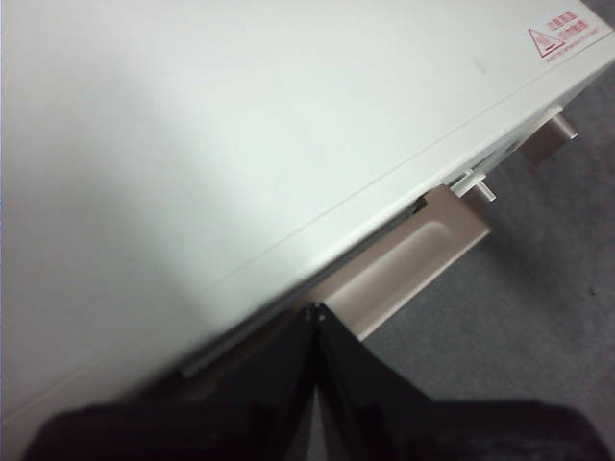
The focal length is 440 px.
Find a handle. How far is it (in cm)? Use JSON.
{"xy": [414, 259], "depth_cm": 15.5}
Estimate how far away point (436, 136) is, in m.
0.164
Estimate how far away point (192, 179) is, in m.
0.136
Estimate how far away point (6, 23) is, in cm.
14.3
